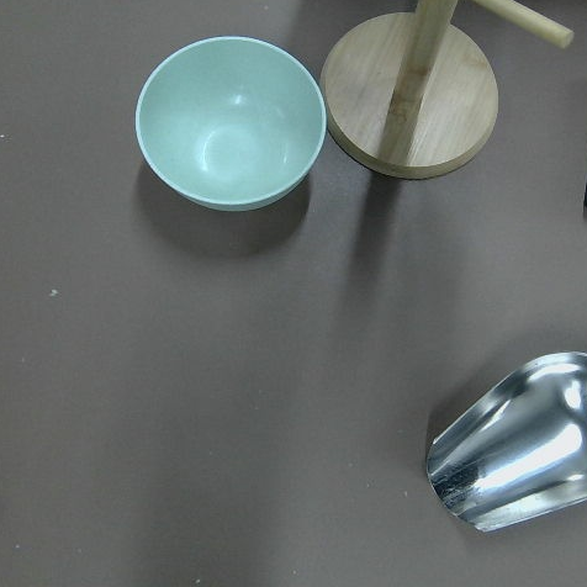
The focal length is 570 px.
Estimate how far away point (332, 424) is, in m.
0.412
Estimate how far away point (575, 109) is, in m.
0.491
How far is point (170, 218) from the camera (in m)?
0.443
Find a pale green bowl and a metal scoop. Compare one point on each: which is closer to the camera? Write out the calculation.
Pale green bowl: at (231, 111), depth ≈ 45.3 cm
Metal scoop: at (556, 433), depth ≈ 39.7 cm
Compare the depths: 39.7 < 45.3
Closer: metal scoop
